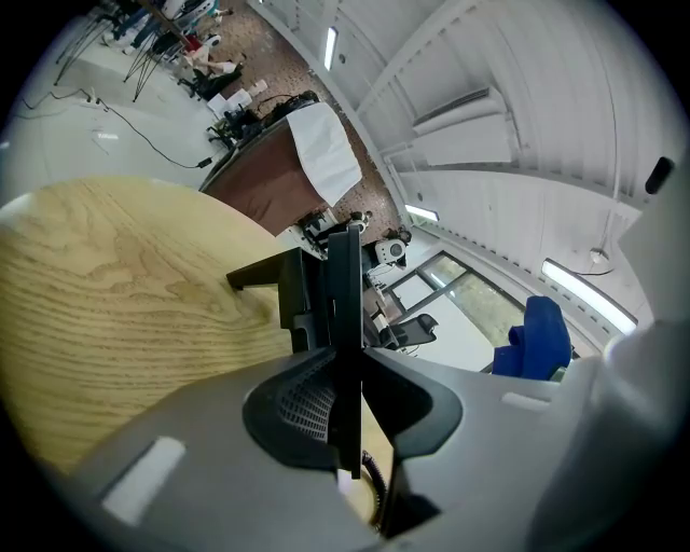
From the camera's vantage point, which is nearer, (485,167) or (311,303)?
(311,303)

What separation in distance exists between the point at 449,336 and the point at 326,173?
2.89m

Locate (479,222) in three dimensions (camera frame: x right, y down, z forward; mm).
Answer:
(2343, -835, 2374)

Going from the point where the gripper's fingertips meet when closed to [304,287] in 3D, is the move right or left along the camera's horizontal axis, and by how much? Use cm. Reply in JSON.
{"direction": "left", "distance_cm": 4.1}

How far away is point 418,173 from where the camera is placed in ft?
9.84

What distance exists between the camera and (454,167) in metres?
2.02

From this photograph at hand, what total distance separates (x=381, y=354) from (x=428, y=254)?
4.13 meters

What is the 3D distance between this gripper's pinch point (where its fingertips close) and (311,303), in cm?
4.7

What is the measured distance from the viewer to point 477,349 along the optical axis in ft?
6.28

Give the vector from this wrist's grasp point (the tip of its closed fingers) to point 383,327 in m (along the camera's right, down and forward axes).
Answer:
(0.441, 0.680, 1.853)

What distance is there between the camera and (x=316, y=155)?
1.869 feet

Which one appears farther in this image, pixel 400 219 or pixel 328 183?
pixel 400 219

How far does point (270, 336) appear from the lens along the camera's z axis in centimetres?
16.2

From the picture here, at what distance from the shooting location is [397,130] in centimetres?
258.4

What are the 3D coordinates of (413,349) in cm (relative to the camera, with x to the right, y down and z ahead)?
(108.2, 133.0, 241.0)

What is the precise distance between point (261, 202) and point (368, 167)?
13.107 ft

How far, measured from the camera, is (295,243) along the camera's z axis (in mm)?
2810

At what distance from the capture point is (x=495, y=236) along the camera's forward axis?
2158 millimetres

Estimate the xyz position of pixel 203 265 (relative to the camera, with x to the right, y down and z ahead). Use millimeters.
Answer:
(-142, -4, 128)

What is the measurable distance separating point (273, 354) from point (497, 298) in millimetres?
3427

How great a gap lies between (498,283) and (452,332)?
1.25 m

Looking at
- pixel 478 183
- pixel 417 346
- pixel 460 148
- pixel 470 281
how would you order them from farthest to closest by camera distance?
pixel 470 281 → pixel 417 346 → pixel 478 183 → pixel 460 148

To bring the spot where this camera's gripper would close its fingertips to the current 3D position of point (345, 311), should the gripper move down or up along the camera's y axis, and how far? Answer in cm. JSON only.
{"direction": "up", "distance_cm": 2.7}

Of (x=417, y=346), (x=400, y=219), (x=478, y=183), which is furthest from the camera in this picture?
(x=400, y=219)

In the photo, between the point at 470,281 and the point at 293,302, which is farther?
the point at 470,281

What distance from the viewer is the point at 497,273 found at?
2227mm

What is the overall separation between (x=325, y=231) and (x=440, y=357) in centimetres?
333.6
